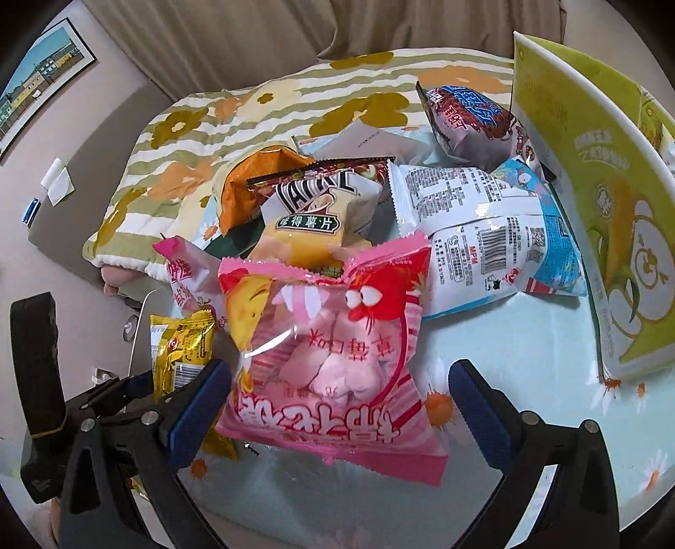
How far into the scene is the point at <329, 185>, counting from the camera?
It's about 148mm away.
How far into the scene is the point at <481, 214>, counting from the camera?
It's about 119mm away.
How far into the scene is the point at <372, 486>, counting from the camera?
It's about 122mm away.
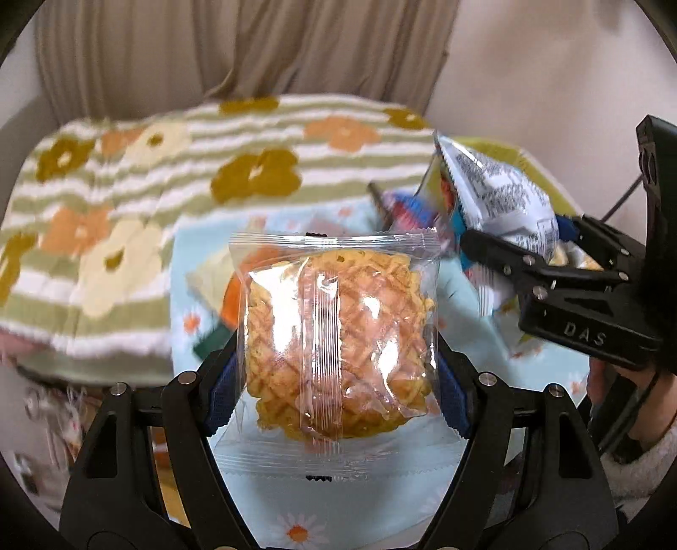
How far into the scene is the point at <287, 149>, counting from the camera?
It's about 812mm away.
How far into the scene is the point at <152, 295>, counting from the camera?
It's about 428mm away.
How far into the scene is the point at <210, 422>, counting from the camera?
It's about 61mm away.
